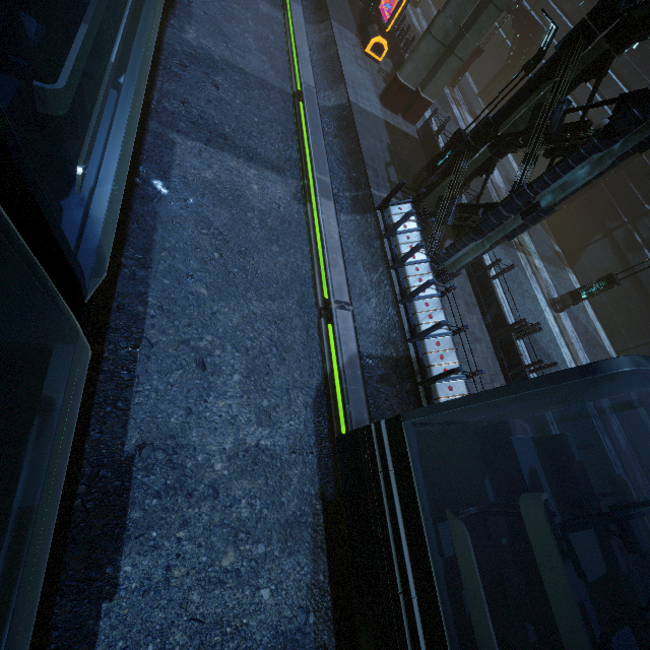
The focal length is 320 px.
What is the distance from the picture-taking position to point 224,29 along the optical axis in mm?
12938

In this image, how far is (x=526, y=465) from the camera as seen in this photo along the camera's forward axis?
12.7 feet

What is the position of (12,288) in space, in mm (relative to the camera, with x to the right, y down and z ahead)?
(-2187, -252, 2275)

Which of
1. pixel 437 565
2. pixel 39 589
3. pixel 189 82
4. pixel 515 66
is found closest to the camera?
pixel 437 565

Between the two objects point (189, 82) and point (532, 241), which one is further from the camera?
point (532, 241)

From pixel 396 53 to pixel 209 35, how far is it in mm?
10886

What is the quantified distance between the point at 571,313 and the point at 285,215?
14.6m

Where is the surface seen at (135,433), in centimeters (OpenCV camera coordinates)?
(-337, 192, 578)

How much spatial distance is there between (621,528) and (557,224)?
20975mm

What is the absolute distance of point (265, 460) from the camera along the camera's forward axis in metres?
6.70

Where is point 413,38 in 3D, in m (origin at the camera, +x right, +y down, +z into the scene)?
(4.98, -16.07, 18.20)

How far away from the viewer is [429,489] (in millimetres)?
5324

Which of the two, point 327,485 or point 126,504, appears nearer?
point 126,504

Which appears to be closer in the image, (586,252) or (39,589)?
(39,589)

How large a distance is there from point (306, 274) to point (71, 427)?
20.8 feet

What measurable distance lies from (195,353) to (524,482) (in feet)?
20.0

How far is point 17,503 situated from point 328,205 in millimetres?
9615

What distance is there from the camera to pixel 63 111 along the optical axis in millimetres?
2781

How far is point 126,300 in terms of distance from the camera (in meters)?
6.66

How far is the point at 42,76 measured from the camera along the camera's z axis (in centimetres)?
394

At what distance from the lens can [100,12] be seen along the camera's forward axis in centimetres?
342

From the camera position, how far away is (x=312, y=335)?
8672 mm

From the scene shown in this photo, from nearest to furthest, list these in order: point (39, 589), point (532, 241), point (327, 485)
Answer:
point (39, 589) → point (327, 485) → point (532, 241)
